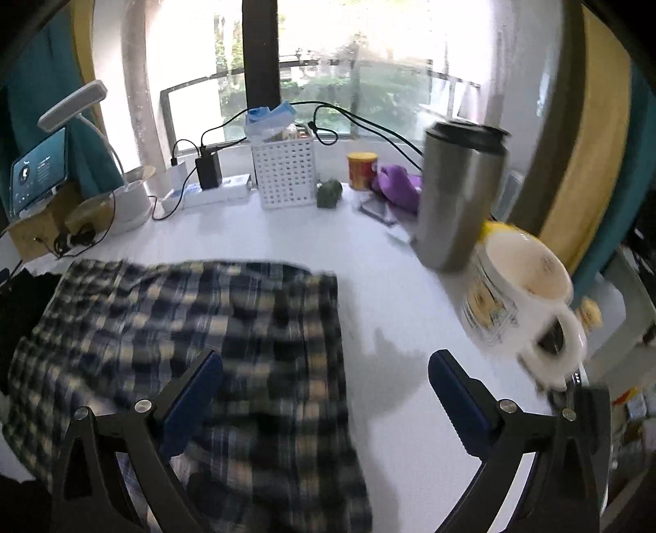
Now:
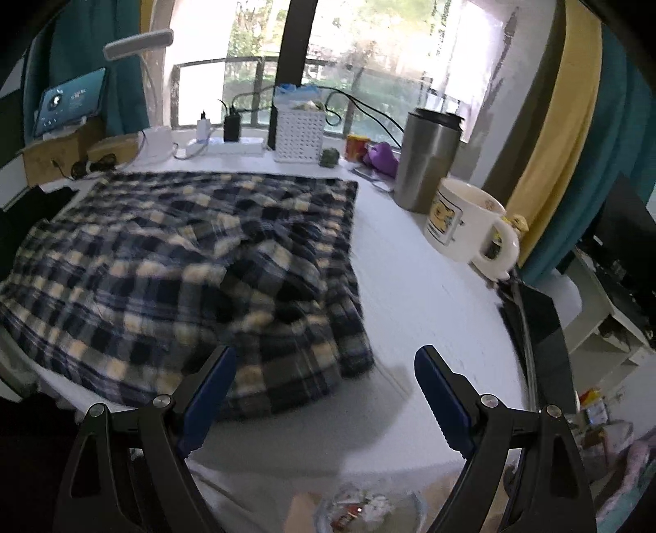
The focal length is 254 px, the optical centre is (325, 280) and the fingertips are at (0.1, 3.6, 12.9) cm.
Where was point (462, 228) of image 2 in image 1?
[514, 330]
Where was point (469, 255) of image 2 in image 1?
[517, 348]
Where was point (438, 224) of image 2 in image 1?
[481, 316]
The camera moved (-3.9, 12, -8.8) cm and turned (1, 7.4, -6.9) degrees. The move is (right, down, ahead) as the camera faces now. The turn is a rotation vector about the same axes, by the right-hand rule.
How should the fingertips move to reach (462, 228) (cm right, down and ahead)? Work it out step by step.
Same point in image 1: (514, 330)
Lens distortion: too large to triangulate
Estimated depth ≈ 27.0 cm
Right of the camera ≈ 16.6 cm
Down from the camera ≈ -6.2 cm
Offset = (right, down, depth) - fingertips = (16.6, -6.2, 27.0) - (0.1, 3.6, 12.9) = (16.5, -9.8, 14.1) cm
Between the fingers? no
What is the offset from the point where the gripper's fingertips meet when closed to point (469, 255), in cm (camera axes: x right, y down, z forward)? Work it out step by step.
Same point in image 1: (517, 348)
Lens distortion: too large to triangulate
Estimated depth ≈ 28.8 cm
Right of the camera ≈ 18.5 cm
Down from the camera ≈ -3.2 cm
Offset = (right, down, depth) - fingertips = (18.5, -3.2, 28.8) - (0.1, 3.6, 12.9) = (18.4, -6.8, 15.9) cm
Between the fingers? no
